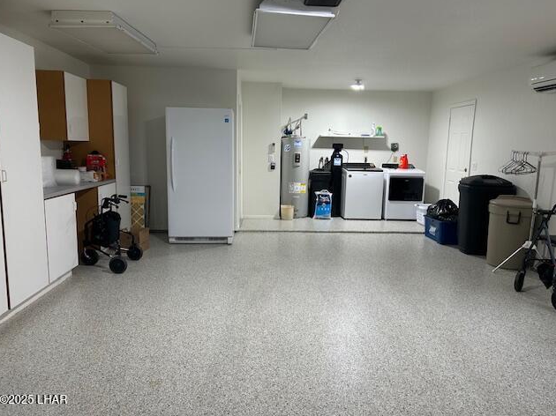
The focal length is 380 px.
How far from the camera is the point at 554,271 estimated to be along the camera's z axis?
3.37 meters

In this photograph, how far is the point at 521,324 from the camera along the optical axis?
3.06 m

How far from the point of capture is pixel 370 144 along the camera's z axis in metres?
7.84

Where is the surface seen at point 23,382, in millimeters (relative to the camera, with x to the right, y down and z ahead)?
(-1459, 999, 2202)

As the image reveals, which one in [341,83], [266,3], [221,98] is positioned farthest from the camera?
[341,83]

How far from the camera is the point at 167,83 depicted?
564 cm

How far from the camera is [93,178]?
4549 millimetres

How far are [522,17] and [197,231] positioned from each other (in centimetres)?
419

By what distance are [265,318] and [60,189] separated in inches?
97.5

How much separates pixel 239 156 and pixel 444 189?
12.5 ft

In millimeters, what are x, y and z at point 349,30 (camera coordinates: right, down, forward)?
(676, -1671, 3613)

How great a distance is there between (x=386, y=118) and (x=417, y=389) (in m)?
6.38

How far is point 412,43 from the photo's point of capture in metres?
4.07

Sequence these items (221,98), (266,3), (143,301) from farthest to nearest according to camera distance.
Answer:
1. (221,98)
2. (143,301)
3. (266,3)

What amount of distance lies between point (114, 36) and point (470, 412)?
420 cm

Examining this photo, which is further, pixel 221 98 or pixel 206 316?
pixel 221 98

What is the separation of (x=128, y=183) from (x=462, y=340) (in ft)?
14.9

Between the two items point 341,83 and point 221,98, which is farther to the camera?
point 341,83

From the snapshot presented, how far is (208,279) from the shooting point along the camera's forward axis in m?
3.96

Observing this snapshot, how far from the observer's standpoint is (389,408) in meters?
2.03

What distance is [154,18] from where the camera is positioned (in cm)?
344

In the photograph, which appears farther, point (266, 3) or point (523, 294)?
point (523, 294)

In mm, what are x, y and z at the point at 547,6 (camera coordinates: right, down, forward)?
(2071, -1549, 2957)
